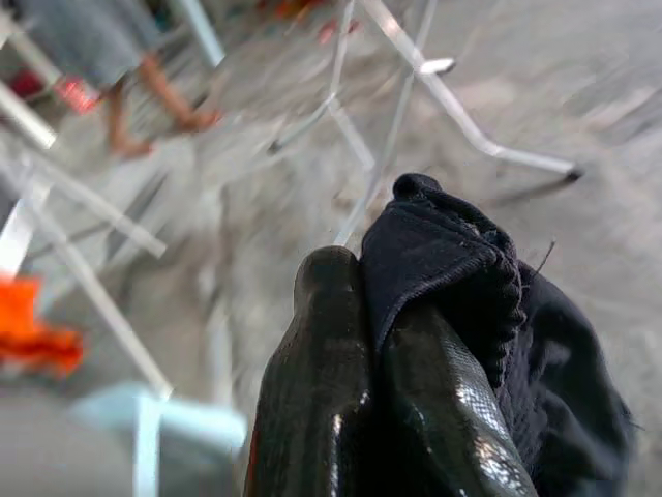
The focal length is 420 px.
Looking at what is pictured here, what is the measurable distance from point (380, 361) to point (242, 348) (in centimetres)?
89.5

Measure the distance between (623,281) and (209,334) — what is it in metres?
0.86

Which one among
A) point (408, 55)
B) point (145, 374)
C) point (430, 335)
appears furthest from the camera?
point (145, 374)

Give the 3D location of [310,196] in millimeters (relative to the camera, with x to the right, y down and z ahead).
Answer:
(-64, -133, 1114)

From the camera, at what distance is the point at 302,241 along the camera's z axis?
103.1 centimetres

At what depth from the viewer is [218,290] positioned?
3.324 ft

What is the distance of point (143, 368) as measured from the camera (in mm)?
844

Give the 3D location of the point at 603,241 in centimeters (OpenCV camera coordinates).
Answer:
(53.7, -0.9, 83.6)

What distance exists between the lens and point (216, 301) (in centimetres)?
99.5

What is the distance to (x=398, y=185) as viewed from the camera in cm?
10.4

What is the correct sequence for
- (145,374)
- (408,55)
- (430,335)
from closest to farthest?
1. (430,335)
2. (408,55)
3. (145,374)

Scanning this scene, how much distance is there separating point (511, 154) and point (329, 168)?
0.48 metres

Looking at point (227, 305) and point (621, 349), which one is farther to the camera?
point (227, 305)

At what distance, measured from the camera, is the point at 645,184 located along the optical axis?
0.88m

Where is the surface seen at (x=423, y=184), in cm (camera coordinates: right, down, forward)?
(2.1, -1.5, 9.9)

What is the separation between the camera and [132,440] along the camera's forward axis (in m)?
0.53

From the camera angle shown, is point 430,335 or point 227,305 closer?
point 430,335

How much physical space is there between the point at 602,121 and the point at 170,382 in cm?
116.2

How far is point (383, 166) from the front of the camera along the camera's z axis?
0.86 m

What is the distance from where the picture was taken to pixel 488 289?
0.07 meters

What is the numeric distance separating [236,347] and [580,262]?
731 mm

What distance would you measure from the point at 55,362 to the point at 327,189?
2.665 ft

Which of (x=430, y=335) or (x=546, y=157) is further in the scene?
(x=546, y=157)
